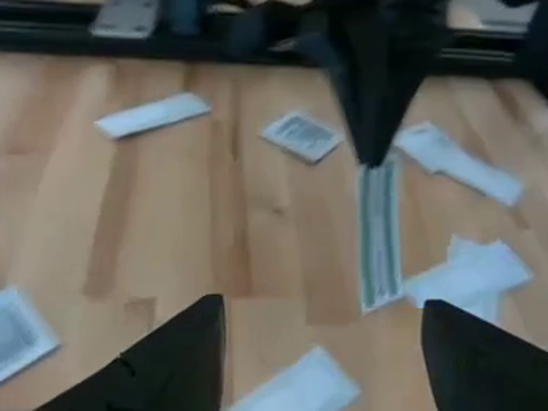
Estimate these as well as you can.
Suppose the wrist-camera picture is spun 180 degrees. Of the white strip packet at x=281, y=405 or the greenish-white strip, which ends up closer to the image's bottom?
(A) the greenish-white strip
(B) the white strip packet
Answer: (A)
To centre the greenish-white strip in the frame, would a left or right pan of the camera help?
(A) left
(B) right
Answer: (B)
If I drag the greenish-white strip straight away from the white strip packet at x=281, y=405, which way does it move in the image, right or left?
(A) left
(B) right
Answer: (B)
